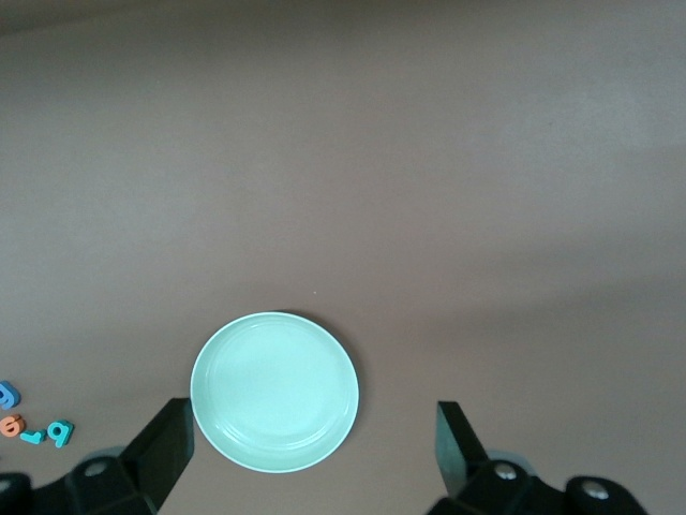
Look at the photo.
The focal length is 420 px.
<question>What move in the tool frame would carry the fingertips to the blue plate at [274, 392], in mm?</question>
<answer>Left 73 mm, down 143 mm, forward 332 mm</answer>
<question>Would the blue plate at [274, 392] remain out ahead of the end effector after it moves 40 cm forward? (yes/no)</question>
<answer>No</answer>
